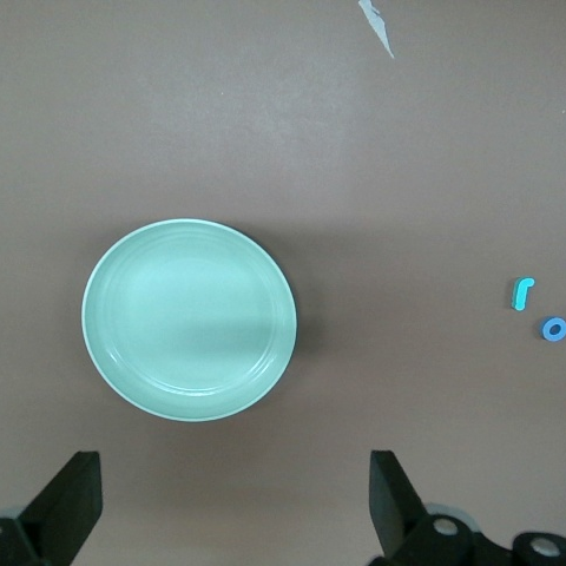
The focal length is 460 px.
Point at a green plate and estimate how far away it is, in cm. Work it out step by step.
Location: (189, 309)
Opposite edges: (83, 320), (295, 320)
Span in the image = 295 - 83 = 212 px
Real span ~ 19.6 cm
Distance = focal length * real span / span in the image = 460 * 19.6 / 212 = 42.5 cm
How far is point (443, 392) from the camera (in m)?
0.472
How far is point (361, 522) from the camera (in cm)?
51.2
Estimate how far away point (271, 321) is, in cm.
44.0
